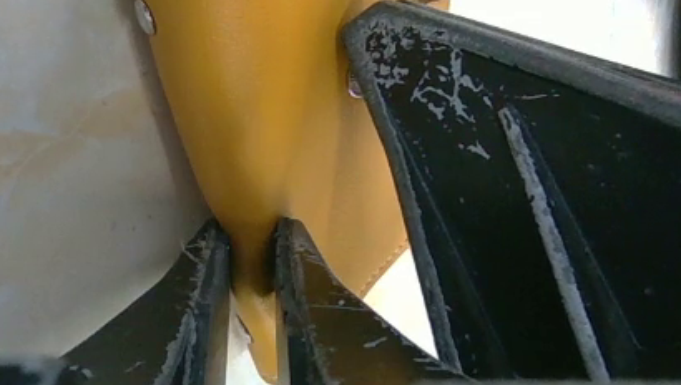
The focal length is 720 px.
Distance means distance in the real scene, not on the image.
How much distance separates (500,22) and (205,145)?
142mm

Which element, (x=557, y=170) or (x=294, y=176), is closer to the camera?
(x=557, y=170)

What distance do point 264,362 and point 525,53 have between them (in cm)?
8.8

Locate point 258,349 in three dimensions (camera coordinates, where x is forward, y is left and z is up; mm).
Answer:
(161, 19, -35)

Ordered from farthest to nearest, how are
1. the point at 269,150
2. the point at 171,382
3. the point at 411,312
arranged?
the point at 411,312
the point at 269,150
the point at 171,382

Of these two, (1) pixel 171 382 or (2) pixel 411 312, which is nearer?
(1) pixel 171 382

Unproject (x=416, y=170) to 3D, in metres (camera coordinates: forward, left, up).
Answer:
(0.136, -0.013, 0.004)

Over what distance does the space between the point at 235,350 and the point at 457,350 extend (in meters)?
0.063

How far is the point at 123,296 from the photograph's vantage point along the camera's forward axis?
13.7cm

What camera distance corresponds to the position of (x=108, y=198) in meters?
0.128

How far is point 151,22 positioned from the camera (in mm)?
115

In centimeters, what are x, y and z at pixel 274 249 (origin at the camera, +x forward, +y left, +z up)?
(14.6, 1.4, -1.1)

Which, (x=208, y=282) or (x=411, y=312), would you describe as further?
(x=411, y=312)

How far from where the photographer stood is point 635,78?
0.382 feet

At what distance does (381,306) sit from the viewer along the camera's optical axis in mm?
220

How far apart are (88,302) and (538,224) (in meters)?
0.080

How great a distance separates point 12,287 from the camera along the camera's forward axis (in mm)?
116

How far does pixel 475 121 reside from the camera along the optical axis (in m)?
0.129

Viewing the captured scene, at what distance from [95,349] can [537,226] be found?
0.075 meters

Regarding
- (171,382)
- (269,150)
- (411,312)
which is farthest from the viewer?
(411,312)

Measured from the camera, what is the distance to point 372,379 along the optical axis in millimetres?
75

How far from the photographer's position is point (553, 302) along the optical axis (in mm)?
124
